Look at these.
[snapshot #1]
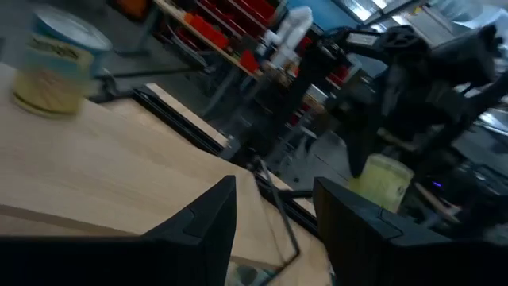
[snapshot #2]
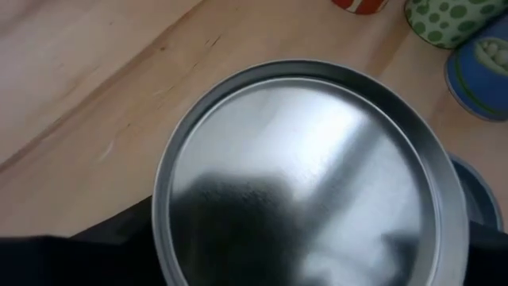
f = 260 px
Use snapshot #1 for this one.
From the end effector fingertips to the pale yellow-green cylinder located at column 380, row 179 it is 23.9 cm.
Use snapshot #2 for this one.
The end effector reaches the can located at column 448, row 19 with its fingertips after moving 13.2 cm to the right, 7.9 cm up and 11.3 cm forward.
